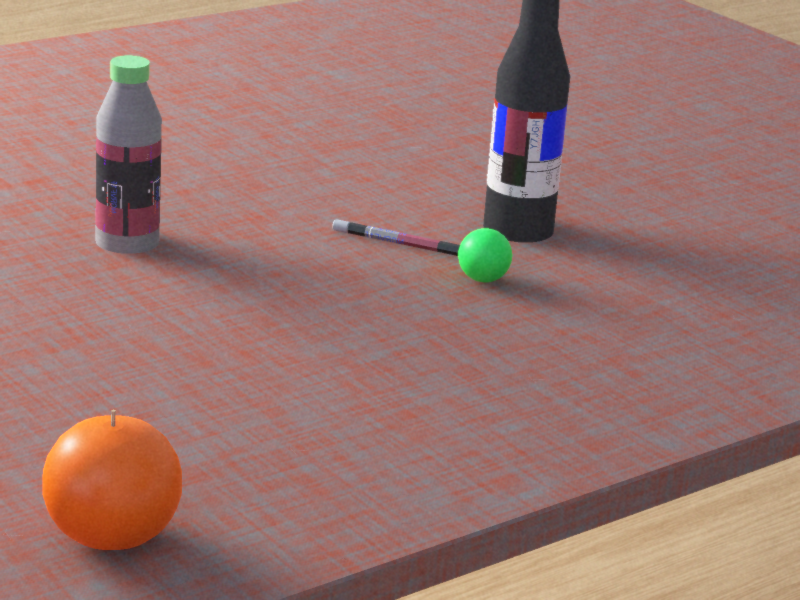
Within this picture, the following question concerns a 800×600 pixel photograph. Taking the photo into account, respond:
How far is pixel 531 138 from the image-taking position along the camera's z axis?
1.70 metres

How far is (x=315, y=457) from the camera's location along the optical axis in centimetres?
138.2

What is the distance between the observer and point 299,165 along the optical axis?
6.115 ft

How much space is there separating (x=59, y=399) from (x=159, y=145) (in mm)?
289

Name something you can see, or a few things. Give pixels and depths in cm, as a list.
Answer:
- ball (485, 255): 163.2 cm

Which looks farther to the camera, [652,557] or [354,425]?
[652,557]

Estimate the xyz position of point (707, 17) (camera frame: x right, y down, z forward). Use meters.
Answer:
(0.350, -0.321, 2.371)

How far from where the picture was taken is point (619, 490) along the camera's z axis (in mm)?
1380

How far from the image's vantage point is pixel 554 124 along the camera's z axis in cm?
170.1

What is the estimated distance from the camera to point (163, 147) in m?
1.88

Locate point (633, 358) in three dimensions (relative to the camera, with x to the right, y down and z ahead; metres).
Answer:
(0.174, 0.044, 1.552)

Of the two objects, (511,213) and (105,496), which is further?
(511,213)

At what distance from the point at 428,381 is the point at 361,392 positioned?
0.174 feet

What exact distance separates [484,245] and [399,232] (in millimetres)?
107

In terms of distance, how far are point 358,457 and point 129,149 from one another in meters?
0.37

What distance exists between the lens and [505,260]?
1.64m

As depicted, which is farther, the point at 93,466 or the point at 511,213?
the point at 511,213

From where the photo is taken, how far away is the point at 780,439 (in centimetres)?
147.0
